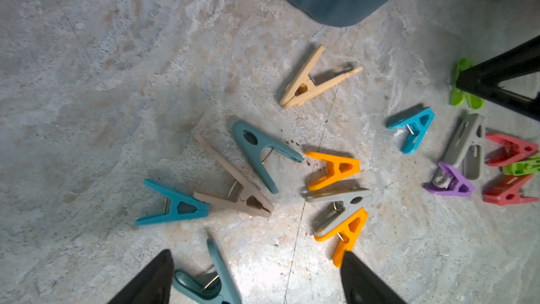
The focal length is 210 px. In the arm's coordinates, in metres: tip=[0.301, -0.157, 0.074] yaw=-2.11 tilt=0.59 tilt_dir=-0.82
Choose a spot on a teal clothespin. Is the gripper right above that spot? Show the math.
Teal clothespin: pixel (221, 283)
Going straight down, the gripper lands at: (241, 217)
Error right in the picture ≈ -0.015 m
Error up in the picture ≈ -0.037 m
Picture right, in the arm's axes = (cos(yaw), sin(yaw)) = (cos(-2.11), sin(-2.11)) = (-0.513, -0.858)
Picture up, in the arm's axes = (-sin(yaw), cos(yaw)) = (0.858, -0.513)
Move = error right * picture right + error up * picture up = -0.015 * (-0.513, -0.858) + (-0.037) * (0.858, -0.513) = (-0.024, 0.032) m
New position = tip + move = (0.301, -0.157) + (-0.024, 0.032) = (0.277, -0.125) m
Distance to move = sqrt((-0.024)^2 + 0.032^2) = 0.040 m
Lined up (within 0.02 m)? 0.040 >= 0.02, so no
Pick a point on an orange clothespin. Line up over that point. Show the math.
Orange clothespin: pixel (349, 232)
Going straight down, the gripper lands at: (241, 217)
Error right in the picture ≈ 0.086 m
Error up in the picture ≈ -0.014 m
Picture right, in the arm's axes = (cos(yaw), sin(yaw)) = (cos(-2.11), sin(-2.11)) = (-0.513, -0.858)
Picture up, in the arm's axes = (-sin(yaw), cos(yaw)) = (0.858, -0.513)
Move = error right * picture right + error up * picture up = 0.086 * (-0.513, -0.858) + (-0.014) * (0.858, -0.513) = (-0.056, -0.067) m
New position = tip + move = (0.301, -0.157) + (-0.056, -0.067) = (0.245, -0.224) m
Distance to move = sqrt((-0.056)^2 + (-0.067)^2) = 0.087 m
Lined up before the move (within 0.02 m)? 0.087 >= 0.02, so no
